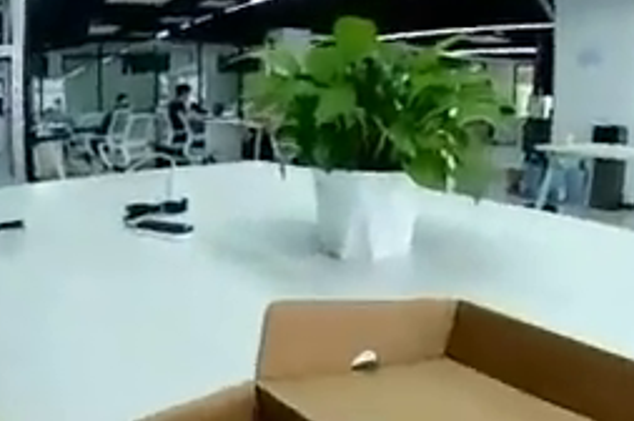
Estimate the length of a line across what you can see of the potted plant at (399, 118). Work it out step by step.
Actual size ~ 28.4 cm
Edges: (303, 165), (488, 76)
Apparent size = sqrt((488 - 303)**2 + (165 - 76)**2) = 205 px
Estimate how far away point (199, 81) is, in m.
5.089
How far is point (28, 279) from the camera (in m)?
0.627
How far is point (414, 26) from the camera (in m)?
5.052
